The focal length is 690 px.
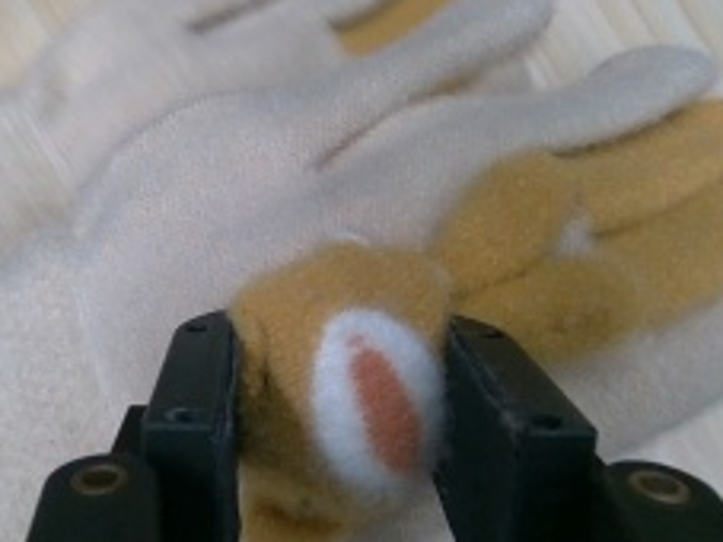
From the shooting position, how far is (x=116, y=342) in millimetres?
107

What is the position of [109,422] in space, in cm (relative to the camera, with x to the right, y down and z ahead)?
(-3.9, 2.3, 10.2)

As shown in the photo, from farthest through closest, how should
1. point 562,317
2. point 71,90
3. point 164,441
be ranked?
point 71,90, point 562,317, point 164,441

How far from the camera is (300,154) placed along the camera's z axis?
4.59 inches

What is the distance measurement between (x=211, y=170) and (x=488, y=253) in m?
0.047

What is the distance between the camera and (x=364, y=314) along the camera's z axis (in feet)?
0.272

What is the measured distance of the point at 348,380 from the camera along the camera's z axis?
3.14 inches

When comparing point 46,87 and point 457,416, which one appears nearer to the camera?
point 457,416

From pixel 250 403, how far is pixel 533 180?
53 millimetres

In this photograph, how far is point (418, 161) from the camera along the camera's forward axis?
0.366 ft

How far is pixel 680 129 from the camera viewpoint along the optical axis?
0.427 ft

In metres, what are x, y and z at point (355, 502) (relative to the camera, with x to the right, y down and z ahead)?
(-0.001, 0.028, 0.082)

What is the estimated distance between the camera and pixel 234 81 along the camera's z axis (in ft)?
0.669

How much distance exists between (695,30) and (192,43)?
16.1 cm

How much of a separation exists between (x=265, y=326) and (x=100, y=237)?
46mm

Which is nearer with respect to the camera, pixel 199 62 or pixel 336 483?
pixel 336 483

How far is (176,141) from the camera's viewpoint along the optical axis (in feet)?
0.390

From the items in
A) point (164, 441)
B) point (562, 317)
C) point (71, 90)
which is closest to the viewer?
point (164, 441)

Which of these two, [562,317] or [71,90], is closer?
[562,317]

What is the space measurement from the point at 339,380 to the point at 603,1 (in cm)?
20.4

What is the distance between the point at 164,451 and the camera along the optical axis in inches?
2.59

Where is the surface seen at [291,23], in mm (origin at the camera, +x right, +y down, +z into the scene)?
(-22, -75, 216)

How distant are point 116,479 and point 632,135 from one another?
106 millimetres
